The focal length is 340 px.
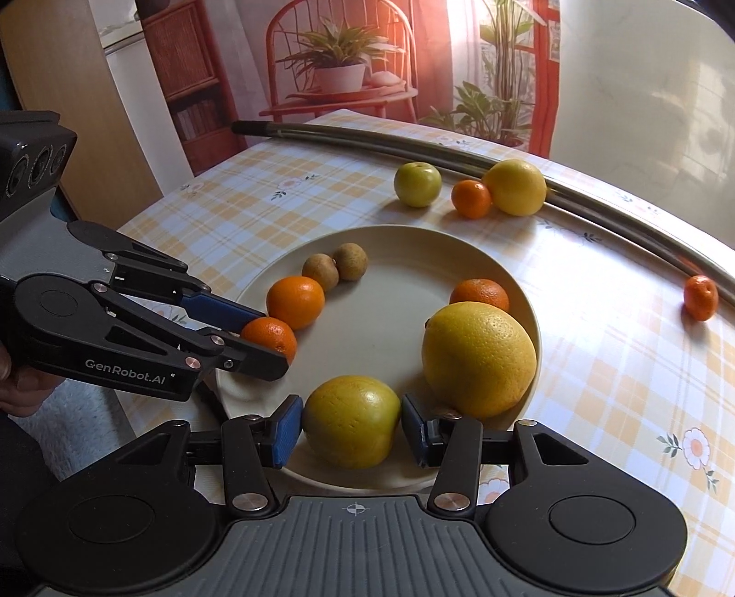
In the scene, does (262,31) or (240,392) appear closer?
(240,392)

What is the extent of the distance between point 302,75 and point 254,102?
15.9 cm

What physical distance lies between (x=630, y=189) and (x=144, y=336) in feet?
5.085

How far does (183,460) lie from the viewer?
71 millimetres

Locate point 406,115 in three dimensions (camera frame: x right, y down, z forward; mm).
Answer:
(160, -615, 886)

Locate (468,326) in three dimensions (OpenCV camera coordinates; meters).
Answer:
(0.057, 0.003, 0.165)

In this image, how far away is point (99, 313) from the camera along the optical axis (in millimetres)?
116

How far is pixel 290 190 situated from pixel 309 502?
1.267 ft

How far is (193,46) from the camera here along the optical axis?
2.101ft

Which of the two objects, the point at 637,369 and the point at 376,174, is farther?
the point at 376,174

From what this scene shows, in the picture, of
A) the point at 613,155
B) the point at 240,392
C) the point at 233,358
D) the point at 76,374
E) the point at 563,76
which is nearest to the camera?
the point at 76,374

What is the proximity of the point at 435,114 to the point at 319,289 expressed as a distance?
3.078ft

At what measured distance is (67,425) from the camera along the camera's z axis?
0.212 m

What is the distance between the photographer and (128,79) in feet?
2.239

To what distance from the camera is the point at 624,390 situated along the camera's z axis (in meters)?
0.176

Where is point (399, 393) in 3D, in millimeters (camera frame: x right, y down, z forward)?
(28, 43, 201)

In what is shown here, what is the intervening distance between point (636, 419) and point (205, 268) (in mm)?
380

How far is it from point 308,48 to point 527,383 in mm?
971

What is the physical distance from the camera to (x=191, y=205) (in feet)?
1.344

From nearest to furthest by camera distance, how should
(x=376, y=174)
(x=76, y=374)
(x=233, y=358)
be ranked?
(x=76, y=374) < (x=233, y=358) < (x=376, y=174)

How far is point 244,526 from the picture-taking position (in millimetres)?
51

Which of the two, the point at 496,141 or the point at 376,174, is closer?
the point at 376,174

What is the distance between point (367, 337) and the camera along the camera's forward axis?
0.232 metres
